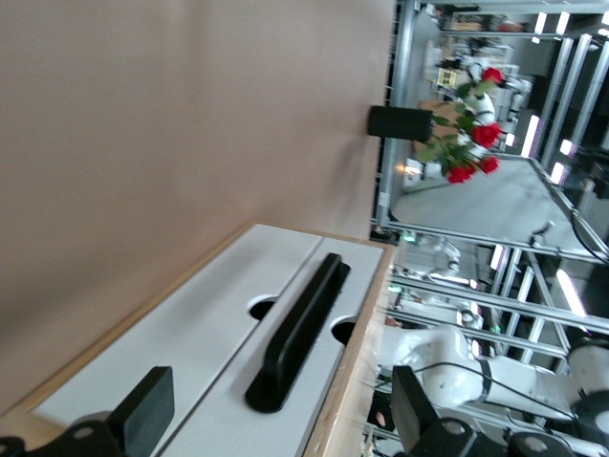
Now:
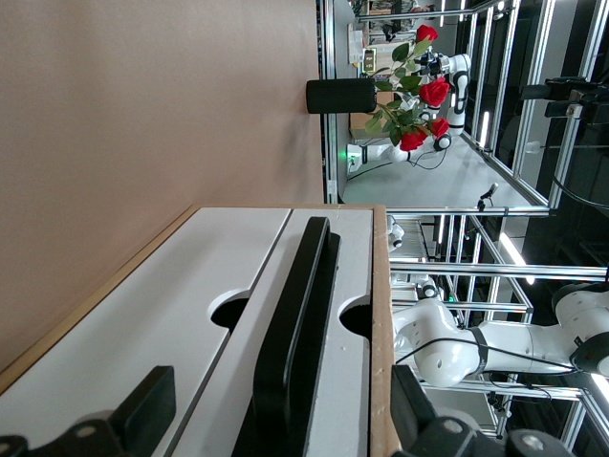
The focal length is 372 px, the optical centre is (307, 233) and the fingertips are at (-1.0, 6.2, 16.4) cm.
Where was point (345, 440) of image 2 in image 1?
[310, 399]
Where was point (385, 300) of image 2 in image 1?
[365, 322]
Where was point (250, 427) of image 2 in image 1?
[258, 380]
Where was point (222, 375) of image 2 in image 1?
[247, 350]
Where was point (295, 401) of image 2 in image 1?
[287, 372]
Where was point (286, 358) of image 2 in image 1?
[283, 345]
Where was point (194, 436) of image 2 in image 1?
[226, 380]
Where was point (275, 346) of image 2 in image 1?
[280, 338]
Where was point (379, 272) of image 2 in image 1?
[369, 301]
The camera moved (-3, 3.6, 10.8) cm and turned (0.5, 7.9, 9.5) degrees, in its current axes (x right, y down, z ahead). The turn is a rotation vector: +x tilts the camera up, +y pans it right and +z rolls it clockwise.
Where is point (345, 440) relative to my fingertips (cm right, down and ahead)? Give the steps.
Same point in image 1: (310, 399)
Lens distortion: small
With the camera's turn undone = (310, 399) rotated by (-0.5, -7.9, -9.5) degrees = (287, 405)
Shift in x = 287 − 345 = -58 px
Pixels from centre = 287 − 307 = -20 px
Depth = (focal length × move right − pixels from centre × move ahead) ÷ shift = (372 × (-3) − (-20) × 10.8) ÷ (-58) = (-1116 − (-216)) ÷ (-58) = -900 ÷ (-58) = 15.5 cm
Right of the camera = (x − centre x) × depth ÷ focal length = (345 − 307) × 15.5 ÷ 372 = 1.6 cm
Down from the camera = (y − centre y) × depth ÷ focal length = (440 − 233) × 15.5 ÷ 372 = 8.6 cm
Offset = (right, down, depth) − fingertips = (1.6, 8.6, 15.5) − (-1.0, 6.2, 16.4) = (2.6, 2.4, -0.9) cm
If I closed now, would that point be between the fingertips? no
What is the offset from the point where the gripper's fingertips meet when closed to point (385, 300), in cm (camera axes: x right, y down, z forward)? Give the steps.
Same point in image 1: (365, 322)
Lens distortion: small
With the camera's turn undone = (365, 322) rotated by (-0.5, -7.9, -9.5) degrees = (327, 318)
Shift in x = 327 − 385 = -58 px
Pixels from centre = 327 − 307 = 20 px
Depth = (focal length × move right − pixels from centre × move ahead) ÷ shift = (372 × (-3) − 20 × 10.8) ÷ (-58) = (-1116 − 216) ÷ (-58) = -1332 ÷ (-58) = 23.0 cm
Right of the camera = (x − centre x) × depth ÷ focal length = (385 − 307) × 23.0 ÷ 372 = 4.8 cm
Down from the camera = (y − centre y) × depth ÷ focal length = (300 − 233) × 23.0 ÷ 372 = 4.1 cm
Offset = (right, down, depth) − fingertips = (4.8, 4.1, 23.0) − (-1.0, 6.2, 16.4) = (5.8, -2.1, 6.6) cm
If I closed now, would that point be between the fingertips? no
